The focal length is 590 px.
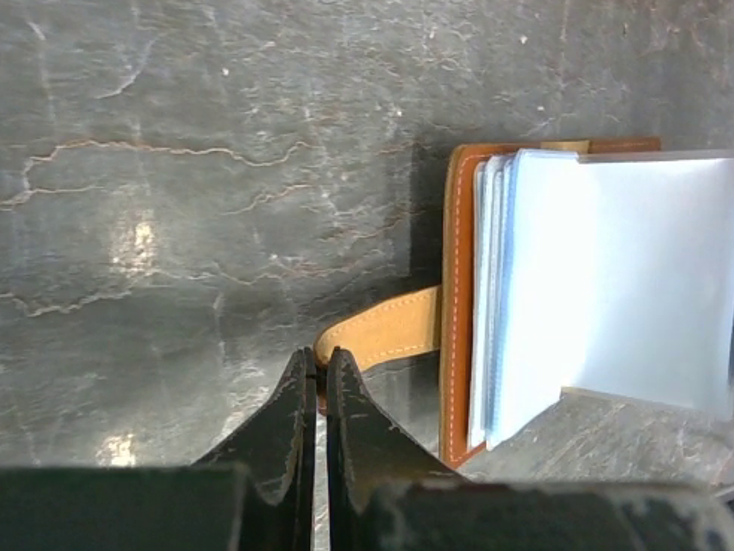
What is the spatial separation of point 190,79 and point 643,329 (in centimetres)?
17.3

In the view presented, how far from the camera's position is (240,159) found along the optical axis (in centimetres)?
15.2

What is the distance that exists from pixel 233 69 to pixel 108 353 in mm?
77

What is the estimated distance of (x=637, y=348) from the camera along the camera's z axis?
0.707ft

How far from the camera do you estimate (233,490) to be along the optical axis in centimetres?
3.5

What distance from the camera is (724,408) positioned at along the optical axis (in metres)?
0.21

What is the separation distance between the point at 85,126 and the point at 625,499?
0.428 feet

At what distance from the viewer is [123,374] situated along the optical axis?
14.1 cm

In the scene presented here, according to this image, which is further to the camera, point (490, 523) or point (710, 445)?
point (710, 445)

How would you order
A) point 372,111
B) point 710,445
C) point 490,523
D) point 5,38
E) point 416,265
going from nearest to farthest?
point 490,523
point 5,38
point 372,111
point 416,265
point 710,445

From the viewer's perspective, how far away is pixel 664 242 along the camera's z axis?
211 mm

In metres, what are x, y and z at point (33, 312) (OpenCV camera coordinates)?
(-0.075, 0.008, 0.126)

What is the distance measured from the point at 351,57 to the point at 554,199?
0.08 metres

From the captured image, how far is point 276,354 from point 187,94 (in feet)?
0.24

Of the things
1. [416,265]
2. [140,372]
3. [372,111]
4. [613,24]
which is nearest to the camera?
[140,372]

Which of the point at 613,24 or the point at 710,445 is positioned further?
the point at 710,445

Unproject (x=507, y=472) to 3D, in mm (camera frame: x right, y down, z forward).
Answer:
(60, 84, 249)

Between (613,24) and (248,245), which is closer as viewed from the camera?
(248,245)

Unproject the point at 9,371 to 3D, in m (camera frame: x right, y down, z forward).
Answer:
(-0.080, 0.021, 0.125)

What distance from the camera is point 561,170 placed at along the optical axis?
198 millimetres

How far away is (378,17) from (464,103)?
0.143 feet

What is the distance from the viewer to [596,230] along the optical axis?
21.6 centimetres

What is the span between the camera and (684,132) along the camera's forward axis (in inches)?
11.58
